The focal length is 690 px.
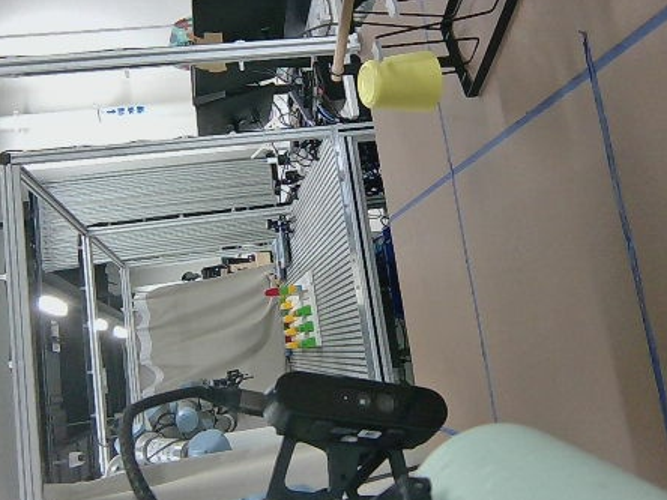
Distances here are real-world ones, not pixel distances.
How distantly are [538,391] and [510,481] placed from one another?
2.136 feet

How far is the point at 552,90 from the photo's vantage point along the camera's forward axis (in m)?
0.710

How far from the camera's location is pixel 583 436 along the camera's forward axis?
0.758 m

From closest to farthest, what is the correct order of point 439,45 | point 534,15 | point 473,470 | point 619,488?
point 619,488 → point 473,470 → point 534,15 → point 439,45

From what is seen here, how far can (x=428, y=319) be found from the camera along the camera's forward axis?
1.250 m

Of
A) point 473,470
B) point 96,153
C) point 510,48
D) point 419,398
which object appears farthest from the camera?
point 96,153

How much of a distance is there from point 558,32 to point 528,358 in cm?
39.6

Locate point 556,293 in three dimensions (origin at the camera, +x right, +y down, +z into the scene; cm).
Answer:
(24.5, 4.7, 76.6)

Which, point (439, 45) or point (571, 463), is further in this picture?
point (439, 45)

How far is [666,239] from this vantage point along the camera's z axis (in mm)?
569

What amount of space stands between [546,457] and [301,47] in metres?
1.275

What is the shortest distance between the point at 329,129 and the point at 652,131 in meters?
1.581

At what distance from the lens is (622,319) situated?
2.127 feet

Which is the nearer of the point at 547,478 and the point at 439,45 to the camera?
the point at 547,478

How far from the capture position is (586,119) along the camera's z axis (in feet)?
2.150

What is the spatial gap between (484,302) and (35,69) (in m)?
0.954

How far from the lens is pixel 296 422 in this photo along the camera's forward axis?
0.385 metres

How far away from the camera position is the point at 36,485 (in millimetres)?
1808

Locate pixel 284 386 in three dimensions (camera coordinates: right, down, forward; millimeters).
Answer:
(-27, 74, 382)

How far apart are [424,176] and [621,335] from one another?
0.561m

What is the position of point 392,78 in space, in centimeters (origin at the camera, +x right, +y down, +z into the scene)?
(6.9, -20.0, 80.1)

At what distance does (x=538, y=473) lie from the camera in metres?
0.234

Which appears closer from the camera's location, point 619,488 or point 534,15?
point 619,488
